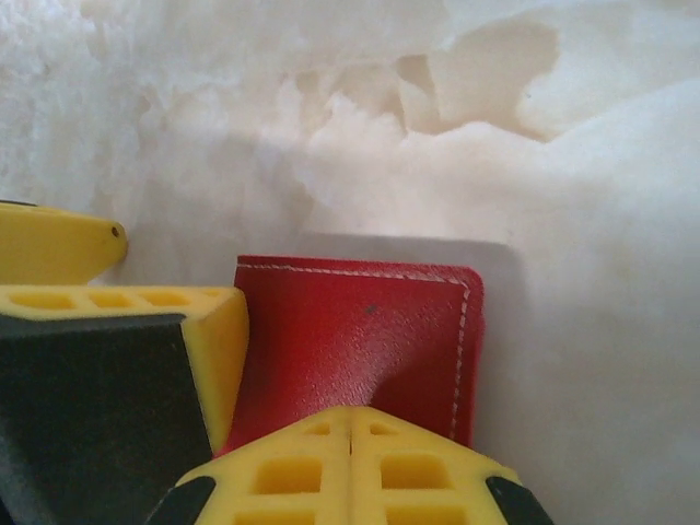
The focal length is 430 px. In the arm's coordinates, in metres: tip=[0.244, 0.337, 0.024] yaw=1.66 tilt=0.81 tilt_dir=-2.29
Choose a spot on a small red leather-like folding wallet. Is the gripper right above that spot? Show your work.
Small red leather-like folding wallet: at (383, 336)
Spot straight below the gripper: (393, 414)
Error right in the image ≈ 0.005 m (measured parallel to the ground, though from here the point appears left of the landing spot)
Error up in the image ≈ 0.020 m
Image right, in the arm's axes = (cos(yaw), sin(yaw)) = (cos(1.66), sin(1.66)) = (-0.089, 0.996)
Image up, in the arm's axes = (-sin(yaw), cos(yaw)) = (-0.996, -0.089)
Move = error right · image right + error up · image up = 0.005 · (-0.089, 0.996) + 0.020 · (-0.996, -0.089) = (-0.020, 0.003) m
Goal = tip + move = (0.244, 0.337) + (-0.020, 0.003) = (0.224, 0.340) m
Distance to move = √((-0.020)² + 0.003²) = 0.02022 m
Lined up (within 0.02 m)? 0.02022 ≥ 0.02, so no
